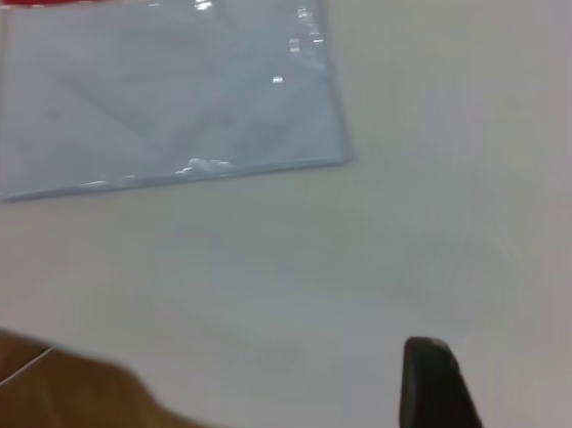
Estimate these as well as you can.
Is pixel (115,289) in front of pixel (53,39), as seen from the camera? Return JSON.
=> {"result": true}
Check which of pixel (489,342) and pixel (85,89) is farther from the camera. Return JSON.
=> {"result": "pixel (85,89)"}
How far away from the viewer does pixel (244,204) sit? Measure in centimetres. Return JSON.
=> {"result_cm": 53.9}
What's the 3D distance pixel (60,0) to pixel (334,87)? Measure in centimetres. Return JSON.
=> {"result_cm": 29.2}
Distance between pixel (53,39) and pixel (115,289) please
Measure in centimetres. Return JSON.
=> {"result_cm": 27.2}
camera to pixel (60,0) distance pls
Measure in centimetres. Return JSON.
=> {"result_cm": 63.2}
